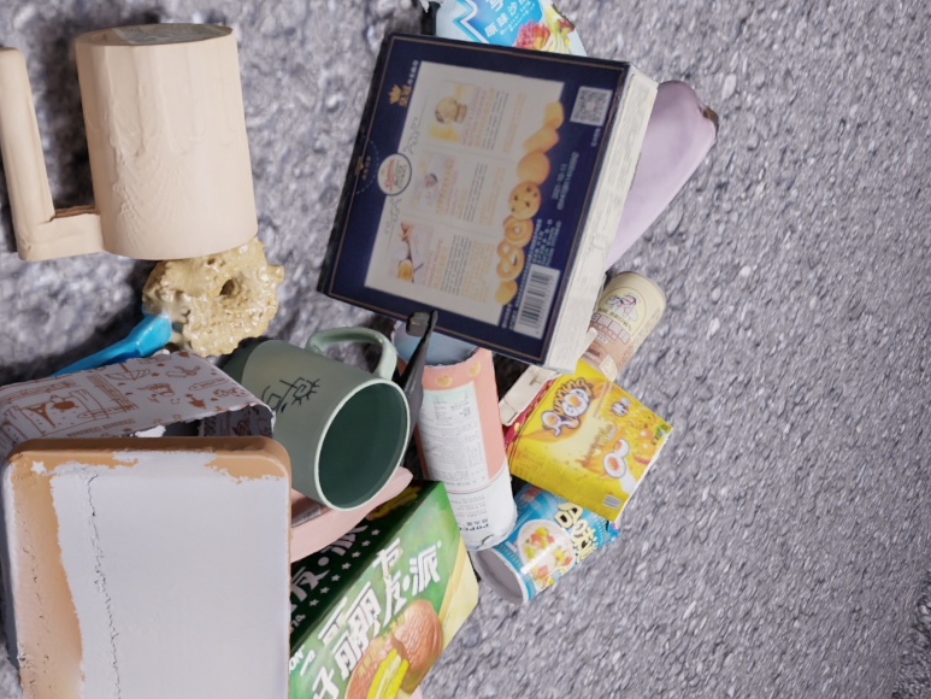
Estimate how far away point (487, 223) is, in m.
0.671
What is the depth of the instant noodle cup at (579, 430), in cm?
92.3
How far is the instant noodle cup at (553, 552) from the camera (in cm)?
99.3
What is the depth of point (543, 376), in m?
0.834
